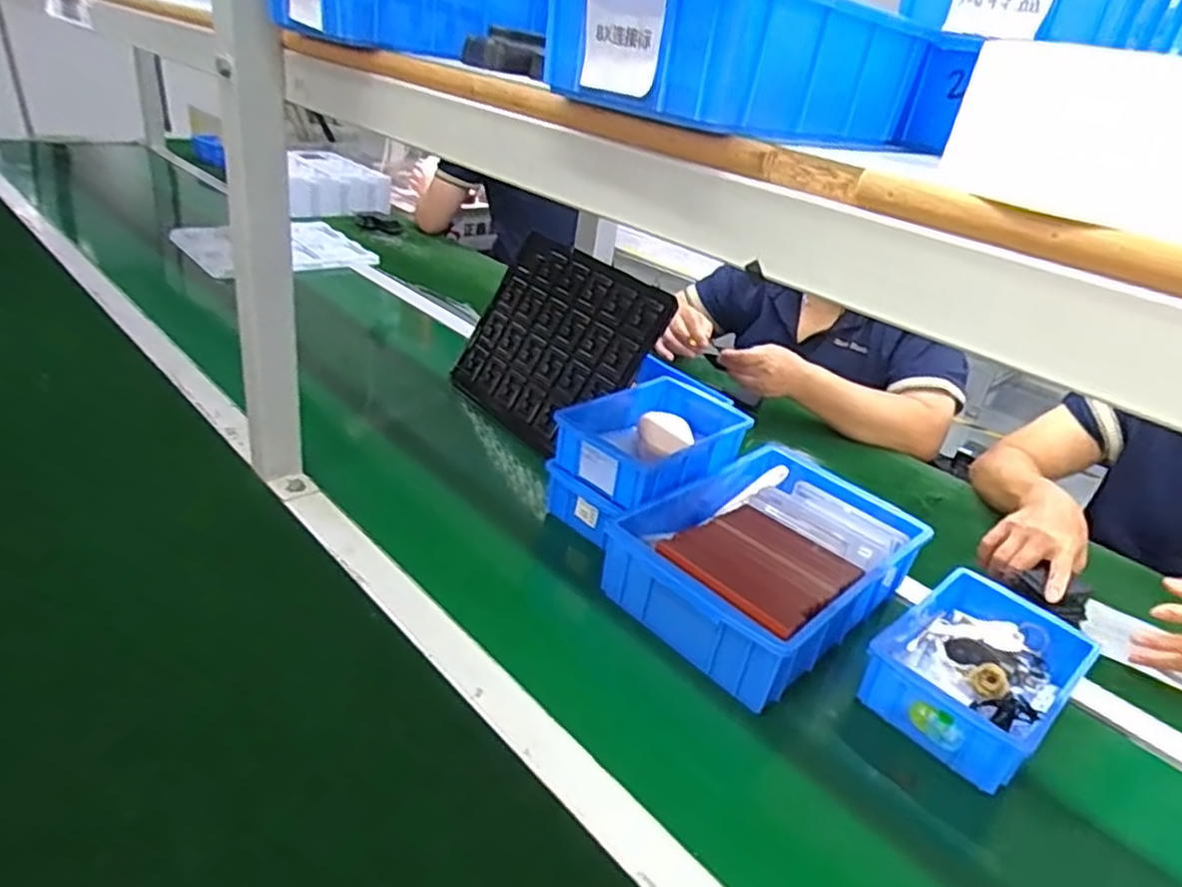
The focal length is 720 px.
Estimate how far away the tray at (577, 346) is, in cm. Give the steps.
Edges: (610, 265), (505, 428)
True size ~ 26.3 cm
Apparent size = sqrt((610 - 505)**2 + (428 - 265)**2) = 194 px
Distance = focal length * true size / apparent size = 720 * 26.3 / 194 = 97.6 cm
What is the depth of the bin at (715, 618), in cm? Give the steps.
Edges: (616, 520), (809, 671)
True size ~ 24.5 cm
Apparent size = sqrt((809 - 616)**2 + (671 - 520)**2) = 245 px
Distance = focal length * true size / apparent size = 720 * 24.5 / 245 = 72.0 cm
